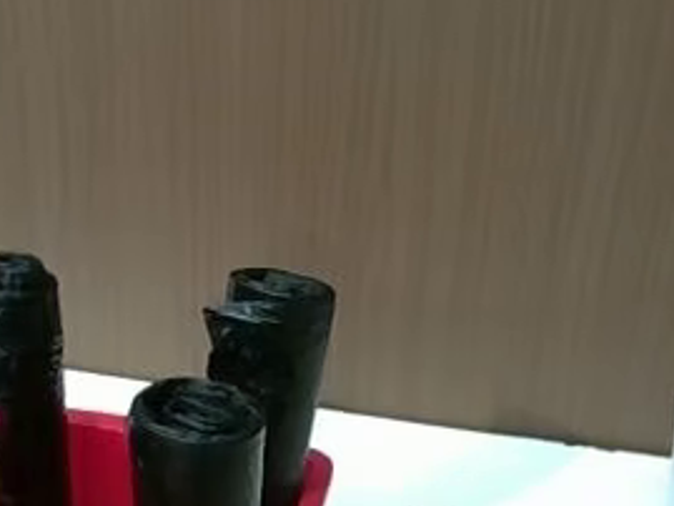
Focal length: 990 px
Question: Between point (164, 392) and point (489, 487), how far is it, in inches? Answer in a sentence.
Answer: Measured in 3D, the distance from point (489, 487) to point (164, 392) is 12.0 inches.

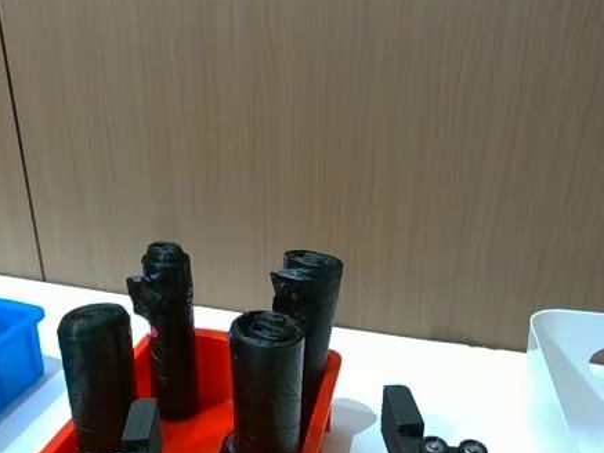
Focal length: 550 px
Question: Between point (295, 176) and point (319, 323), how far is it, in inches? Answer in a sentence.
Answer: Measured in 3D, the distance from point (319, 323) to point (295, 176) is 8.9 inches.

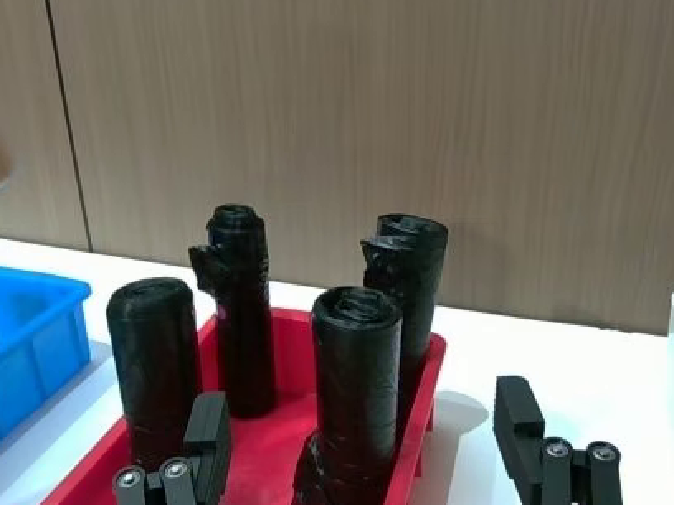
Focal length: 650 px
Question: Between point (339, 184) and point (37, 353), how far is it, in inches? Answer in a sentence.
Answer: Measured in 3D, the distance from point (37, 353) to point (339, 184) is 11.9 inches.

